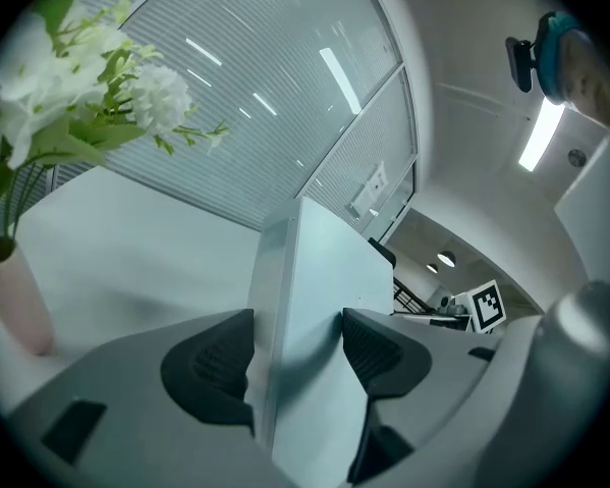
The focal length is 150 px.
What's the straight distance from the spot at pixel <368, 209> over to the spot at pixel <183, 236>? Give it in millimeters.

1575

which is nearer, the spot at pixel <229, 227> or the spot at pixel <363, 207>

spot at pixel <229, 227>

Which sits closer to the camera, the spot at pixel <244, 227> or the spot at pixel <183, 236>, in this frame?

spot at pixel <183, 236>

